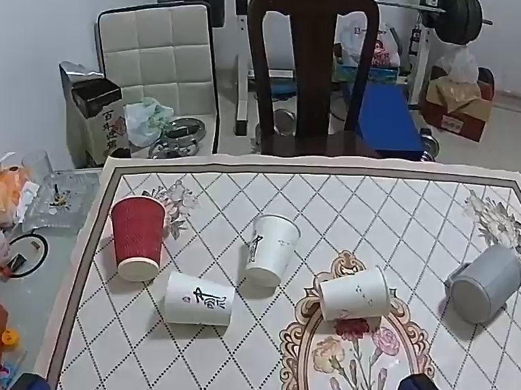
Question: Which way must the camera pan, left or right, for the red ribbed paper cup located at (139, 237) to arrive at the middle of the frame?
Answer: left

Question: Should a centred tool travel towards or away from the right side of the frame to grab the red ribbed paper cup located at (139, 237)?
Answer: away from

